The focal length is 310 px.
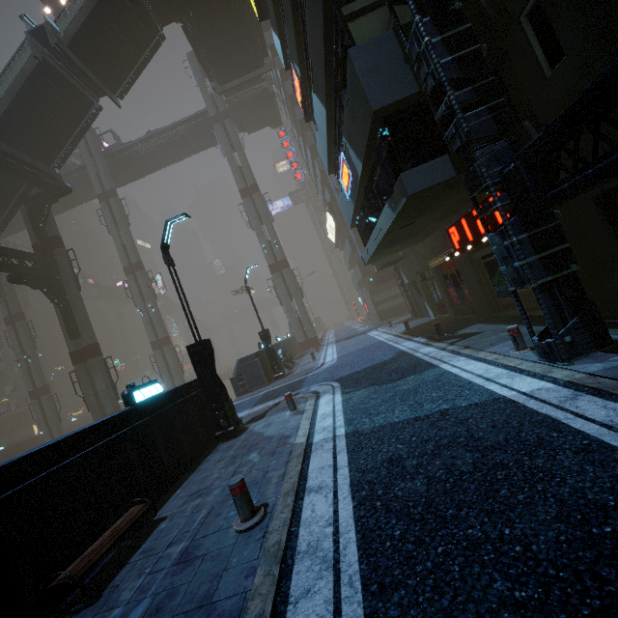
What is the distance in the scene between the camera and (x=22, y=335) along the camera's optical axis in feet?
116

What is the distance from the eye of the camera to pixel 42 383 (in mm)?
35188

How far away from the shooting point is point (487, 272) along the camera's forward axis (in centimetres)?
1131

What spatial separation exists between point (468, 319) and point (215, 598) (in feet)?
42.4

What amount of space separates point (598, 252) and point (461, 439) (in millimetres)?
5155

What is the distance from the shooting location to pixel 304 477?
5039mm

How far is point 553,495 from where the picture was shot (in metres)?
2.79

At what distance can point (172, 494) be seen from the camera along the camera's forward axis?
649 cm

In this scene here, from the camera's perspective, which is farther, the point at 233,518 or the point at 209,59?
the point at 209,59

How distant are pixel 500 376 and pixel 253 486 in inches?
198

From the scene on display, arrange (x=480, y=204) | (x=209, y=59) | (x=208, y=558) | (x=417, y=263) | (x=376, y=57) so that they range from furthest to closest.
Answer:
1. (x=209, y=59)
2. (x=417, y=263)
3. (x=480, y=204)
4. (x=376, y=57)
5. (x=208, y=558)

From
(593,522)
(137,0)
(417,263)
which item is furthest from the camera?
(137,0)

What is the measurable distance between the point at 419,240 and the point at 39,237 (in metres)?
27.2

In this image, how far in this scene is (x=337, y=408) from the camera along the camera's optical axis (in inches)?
313

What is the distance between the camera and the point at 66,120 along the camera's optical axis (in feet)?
72.0

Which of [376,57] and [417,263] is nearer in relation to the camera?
[376,57]

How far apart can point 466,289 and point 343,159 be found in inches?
277

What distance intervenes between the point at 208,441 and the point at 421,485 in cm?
717

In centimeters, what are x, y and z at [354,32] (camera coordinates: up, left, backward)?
(650, -108, -726)

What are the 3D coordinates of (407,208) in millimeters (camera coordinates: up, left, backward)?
(2481, -2434, -7598)

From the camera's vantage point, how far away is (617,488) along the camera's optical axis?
262cm

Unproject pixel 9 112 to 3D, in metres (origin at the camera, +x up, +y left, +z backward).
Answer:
(12.11, 18.48, -19.05)

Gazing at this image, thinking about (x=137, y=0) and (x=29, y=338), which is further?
(x=29, y=338)
